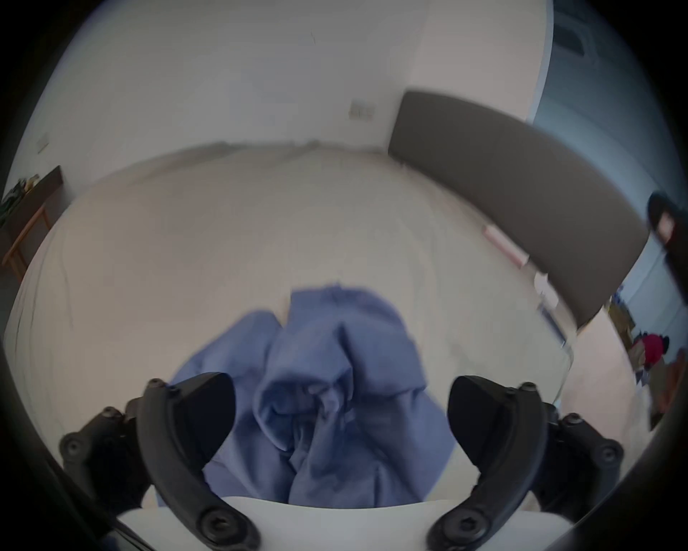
- Measure how much further back the spot at pixel (x=423, y=154) is relative to the spot at pixel (x=195, y=360). In mm, please.
= 790
- Report the point-to-point distance between the spot at pixel (x=356, y=123) and the spot at pixel (x=488, y=194). In mm, please.
= 891
- Tell me how far into the scene the spot at pixel (x=356, y=123) sits, measured from the camera. In mm, please.
= 1047
